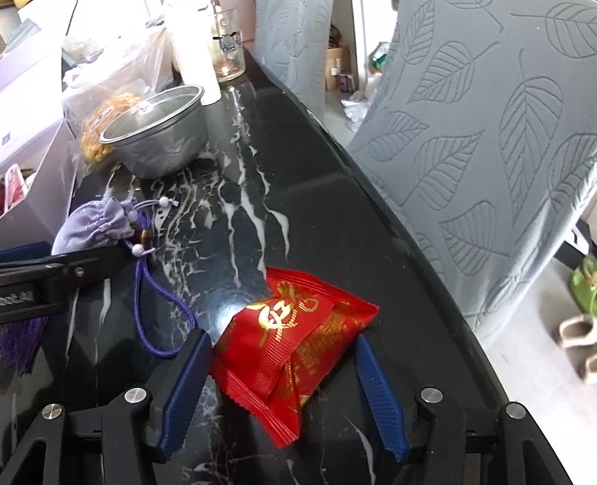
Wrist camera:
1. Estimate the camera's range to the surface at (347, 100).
Depth: 183.2 cm.
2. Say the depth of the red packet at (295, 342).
About 10.0 cm from the camera.
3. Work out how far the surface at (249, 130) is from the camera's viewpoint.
About 27.1 cm from the camera.
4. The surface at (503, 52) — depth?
Depth: 25.1 cm.
